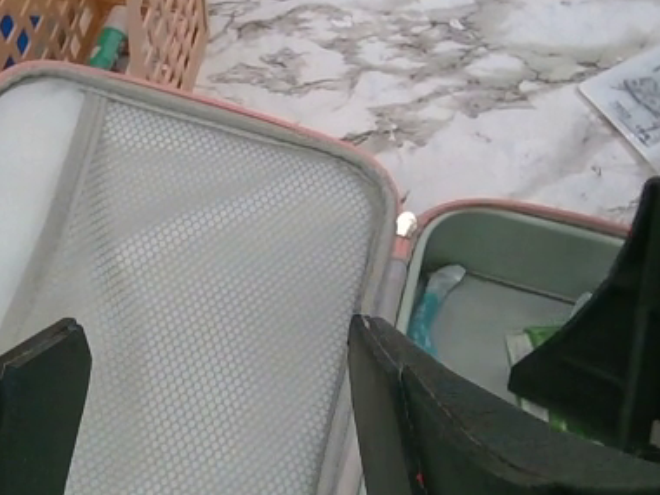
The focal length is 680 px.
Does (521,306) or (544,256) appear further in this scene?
(521,306)

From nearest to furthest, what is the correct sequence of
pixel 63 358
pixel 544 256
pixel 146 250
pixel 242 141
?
pixel 63 358
pixel 146 250
pixel 242 141
pixel 544 256

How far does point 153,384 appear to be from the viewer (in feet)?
0.95

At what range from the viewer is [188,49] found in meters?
0.45

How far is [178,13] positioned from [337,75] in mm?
134

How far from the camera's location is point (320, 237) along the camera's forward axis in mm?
331

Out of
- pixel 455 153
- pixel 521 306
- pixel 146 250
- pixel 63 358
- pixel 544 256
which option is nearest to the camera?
pixel 63 358

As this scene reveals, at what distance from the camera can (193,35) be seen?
18.38 inches

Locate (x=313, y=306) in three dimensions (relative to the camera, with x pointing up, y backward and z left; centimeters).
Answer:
(-2.7, -31.7, 0.8)

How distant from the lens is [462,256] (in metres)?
0.41

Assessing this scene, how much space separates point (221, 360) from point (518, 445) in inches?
9.15

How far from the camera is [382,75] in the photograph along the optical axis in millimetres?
498

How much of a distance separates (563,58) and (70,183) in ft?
1.24

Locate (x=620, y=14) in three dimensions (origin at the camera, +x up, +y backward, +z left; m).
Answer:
(0.178, -0.546, -0.221)

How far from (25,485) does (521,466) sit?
74 millimetres

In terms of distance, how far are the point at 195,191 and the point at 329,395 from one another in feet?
0.37

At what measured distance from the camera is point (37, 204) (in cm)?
30.5

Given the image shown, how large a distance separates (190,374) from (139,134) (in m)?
0.12

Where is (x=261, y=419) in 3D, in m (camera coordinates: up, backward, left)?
(-0.075, -0.296, 0.030)

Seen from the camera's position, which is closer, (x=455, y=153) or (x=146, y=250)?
(x=146, y=250)

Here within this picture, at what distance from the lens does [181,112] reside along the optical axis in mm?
338

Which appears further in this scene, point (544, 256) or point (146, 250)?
point (544, 256)

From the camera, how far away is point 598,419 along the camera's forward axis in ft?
0.93
